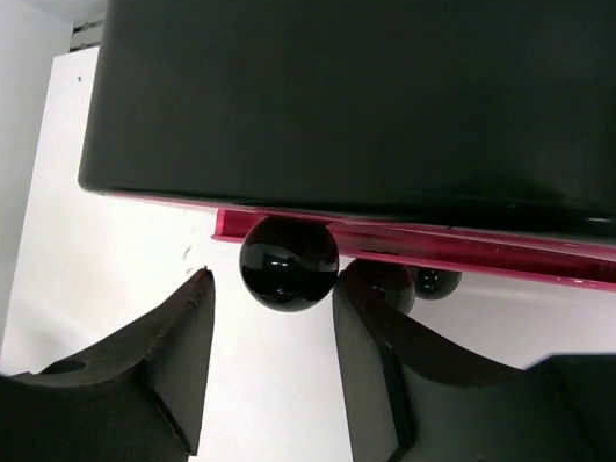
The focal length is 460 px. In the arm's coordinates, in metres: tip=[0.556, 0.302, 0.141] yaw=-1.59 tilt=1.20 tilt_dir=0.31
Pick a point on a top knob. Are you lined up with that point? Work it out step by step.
Top knob: pixel (288, 262)
Spot straight below the gripper: (273, 278)
Gap right in the picture ≈ 0.018 m
Gap up in the picture ≈ 0.003 m
Picture right, in the arm's axes = (cos(yaw), sin(yaw)) = (cos(-1.59), sin(-1.59)) = (-0.019, -1.000)
Picture up, in the arm's axes = (-sin(yaw), cos(yaw)) = (1.000, -0.019)
Move = gap right · picture right + gap up · picture up = 0.018 · (-0.019, -1.000) + 0.003 · (1.000, -0.019) = (0.003, -0.018) m
Target = tip + move = (0.556, 0.302) + (0.003, -0.018) = (0.559, 0.284) m
Length of the move = √(0.003² + (-0.018)²) = 0.018 m
Lined up (within 0.02 m)? 0.018 < 0.02, so yes
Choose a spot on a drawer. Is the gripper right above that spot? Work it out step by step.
Drawer: pixel (459, 252)
Spot straight below the gripper: (273, 278)
Gap right in the picture ≈ 0.045 m
Gap up in the picture ≈ 0.010 m
Picture right, in the arm's axes = (cos(yaw), sin(yaw)) = (cos(-1.59), sin(-1.59)) = (-0.019, -1.000)
Picture up, in the arm's axes = (-sin(yaw), cos(yaw)) = (1.000, -0.019)
Move = gap right · picture right + gap up · picture up = 0.045 · (-0.019, -1.000) + 0.010 · (1.000, -0.019) = (0.009, -0.045) m
Target = tip + move = (0.556, 0.302) + (0.009, -0.045) = (0.565, 0.257) m
Length of the move = √(0.009² + (-0.045)²) = 0.046 m
Lined up (within 0.02 m)? 0.046 ≥ 0.02, so no
